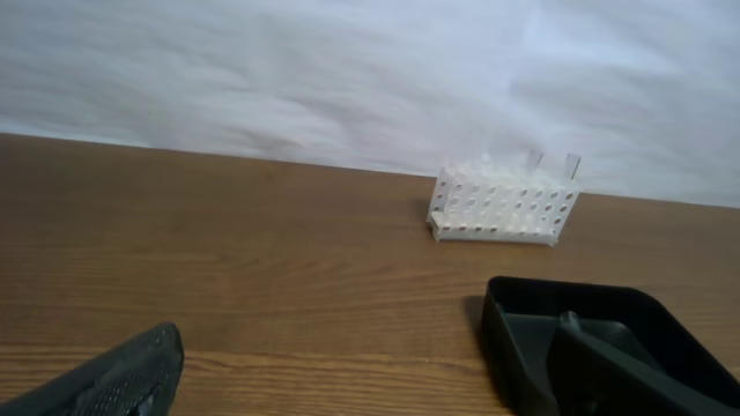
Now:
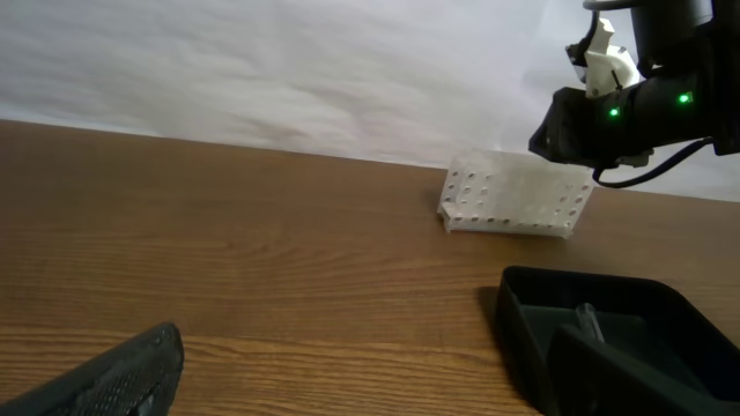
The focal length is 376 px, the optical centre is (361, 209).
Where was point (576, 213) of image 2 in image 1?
[561, 221]
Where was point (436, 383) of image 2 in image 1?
[423, 393]
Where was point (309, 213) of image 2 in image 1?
[300, 224]
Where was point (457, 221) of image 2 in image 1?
[445, 230]
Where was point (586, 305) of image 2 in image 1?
[570, 313]
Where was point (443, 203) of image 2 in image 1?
[432, 213]
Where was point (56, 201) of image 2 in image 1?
[48, 216]
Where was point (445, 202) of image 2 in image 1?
[434, 212]
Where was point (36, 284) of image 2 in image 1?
[29, 301]
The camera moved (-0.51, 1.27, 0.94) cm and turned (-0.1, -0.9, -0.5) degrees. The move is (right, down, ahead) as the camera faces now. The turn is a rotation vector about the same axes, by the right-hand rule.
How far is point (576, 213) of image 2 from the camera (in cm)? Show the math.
In image 1: (561, 221)
Lens distortion: small
Corrected for the turn = (561, 221) rotated by (0.1, 0.9, 0.5) degrees = (569, 222)
Shift in y = 222 − 213 = 9 px, too small to triangulate
Estimated depth ≈ 49.0 cm
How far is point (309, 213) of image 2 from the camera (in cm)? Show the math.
In image 1: (300, 224)
Lens distortion: small
Corrected for the turn = (300, 224) rotated by (0.1, 0.9, 0.5) degrees = (306, 223)
Shift in y = 223 − 213 = 10 px
Pixels from centre = 223 − 209 = 14 px
Depth = (focal length × move down − pixels from centre × move ahead) ÷ shift = (376 × 1.27 − 14 × 0.94) ÷ 10 = (477.52 − 13.16) ÷ 10 = 464.36 ÷ 10 = 46.4 cm
